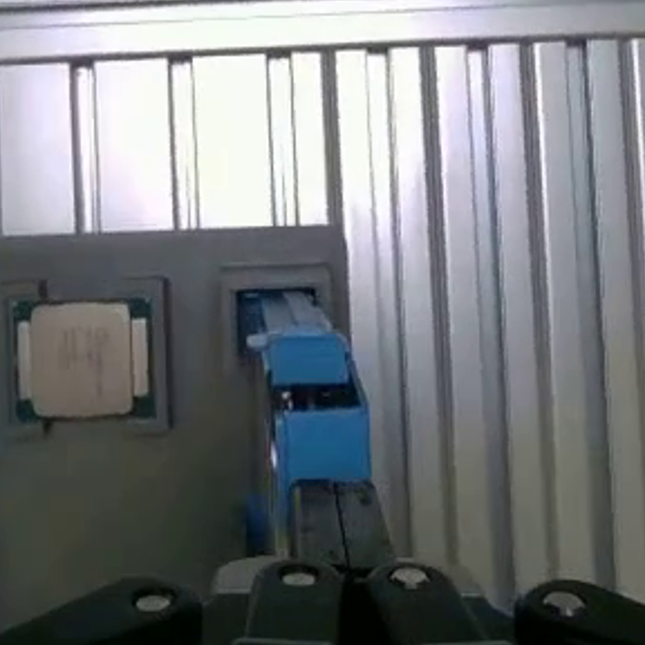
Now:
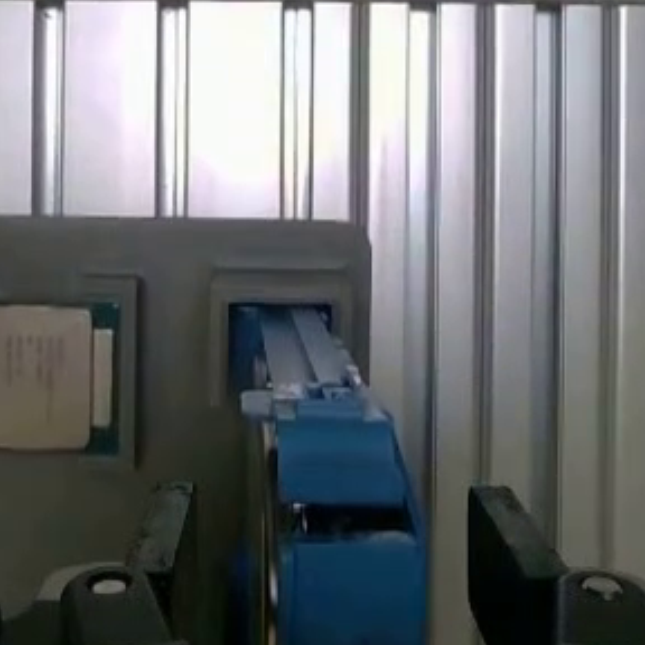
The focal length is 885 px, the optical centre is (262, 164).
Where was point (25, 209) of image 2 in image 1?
[70, 228]
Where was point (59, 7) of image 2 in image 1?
[89, 67]
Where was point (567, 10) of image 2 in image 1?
[492, 47]
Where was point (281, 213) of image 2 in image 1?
[274, 221]
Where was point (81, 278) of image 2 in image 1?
[118, 280]
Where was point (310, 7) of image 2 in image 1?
[288, 57]
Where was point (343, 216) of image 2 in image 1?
[323, 220]
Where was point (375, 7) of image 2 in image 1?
[339, 54]
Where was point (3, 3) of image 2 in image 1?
[44, 67]
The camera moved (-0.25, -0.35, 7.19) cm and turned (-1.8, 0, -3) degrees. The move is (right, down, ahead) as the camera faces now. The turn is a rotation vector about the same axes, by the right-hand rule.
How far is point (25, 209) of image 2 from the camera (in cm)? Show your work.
Same point in image 1: (70, 228)
Lens distortion: small
Corrected for the turn = (70, 228) rotated by (1.8, 0, 3) degrees = (68, 190)
Disparity in x = 68 - 25 = 43 px
Pixels from centre = 68 - 262 = -194 px
Depth = (focal length * move right - pixels from centre * move ahead) / disparity = (885 * (-0.25) - (-194) * 7.19) / 43 = (-221.25 - (-1394.86)) / 43 = 1173.61 / 43 = 27.3 cm
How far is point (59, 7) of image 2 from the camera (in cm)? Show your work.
Same point in image 1: (89, 67)
Lens distortion: small
Corrected for the turn = (89, 67) rotated by (1.8, 0, 3) degrees = (94, 30)
Disparity in x = 94 - 59 = 35 px
Pixels from centre = 94 - 262 = -168 px
Depth = (focal length * move right - pixels from centre * move ahead) / disparity = (885 * (-0.25) - (-168) * 7.19) / 35 = (-221.25 - (-1207.92)) / 35 = 986.67 / 35 = 28.2 cm
